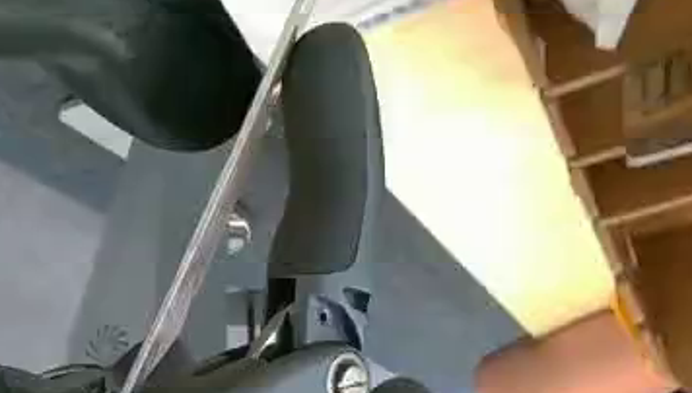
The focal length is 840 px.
distance from camera to the spot at [685, 323] in mm?

318

Find the distance between the spot at [6, 185] and the camera. Answer in mm.

1899

Which is nearest the camera out of the spot at [395, 230] and the spot at [640, 45]?

spot at [640, 45]

